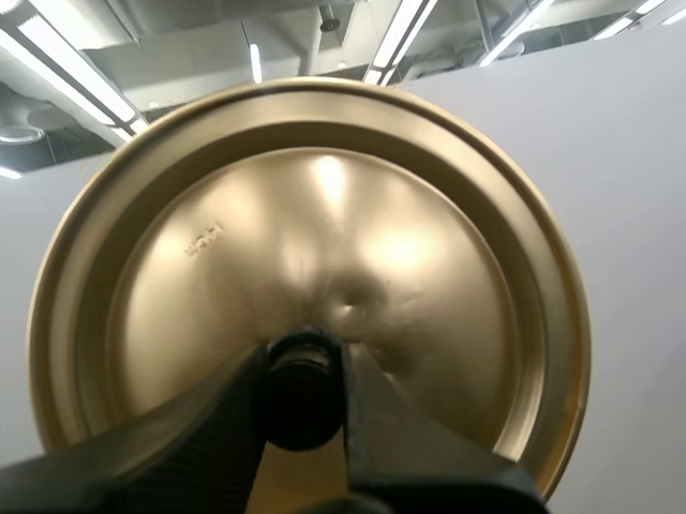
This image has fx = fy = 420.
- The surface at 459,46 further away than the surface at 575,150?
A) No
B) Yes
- B
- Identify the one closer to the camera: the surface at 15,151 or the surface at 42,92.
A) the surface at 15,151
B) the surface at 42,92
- B
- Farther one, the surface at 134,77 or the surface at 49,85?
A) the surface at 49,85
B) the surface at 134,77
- B
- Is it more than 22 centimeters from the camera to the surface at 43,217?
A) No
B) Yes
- B
